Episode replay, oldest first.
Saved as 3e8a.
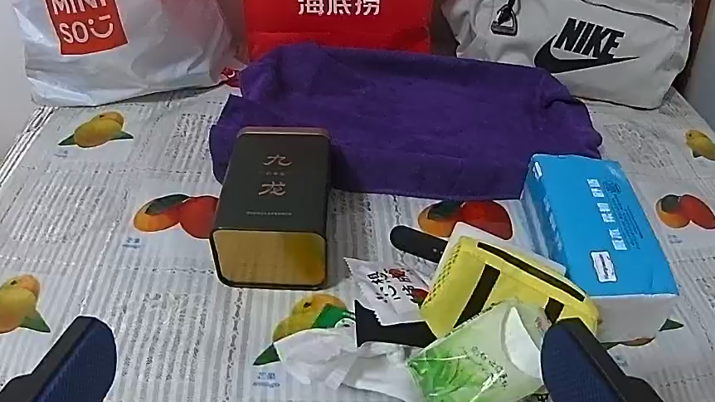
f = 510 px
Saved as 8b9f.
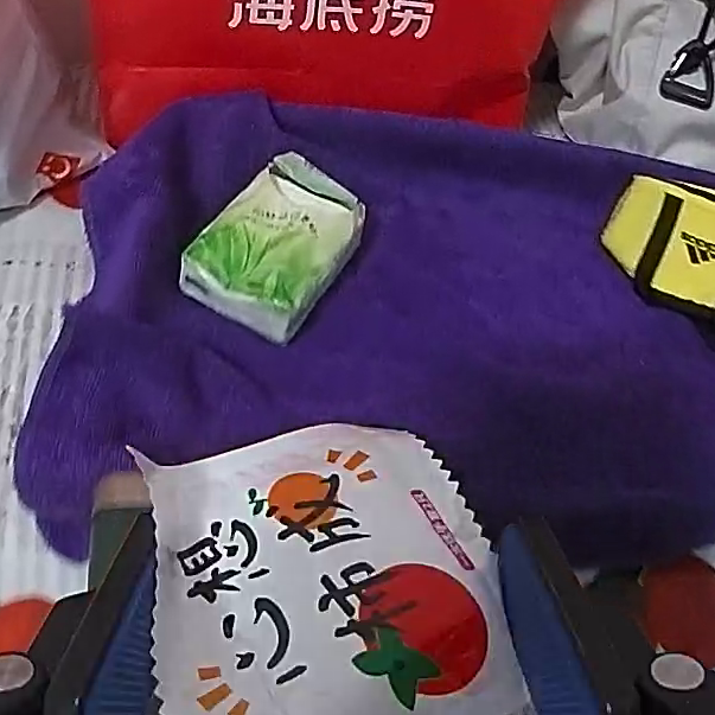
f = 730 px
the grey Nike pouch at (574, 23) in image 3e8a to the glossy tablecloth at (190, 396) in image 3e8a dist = 22.4 inches.
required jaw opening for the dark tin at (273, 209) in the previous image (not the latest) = 3.0 inches.
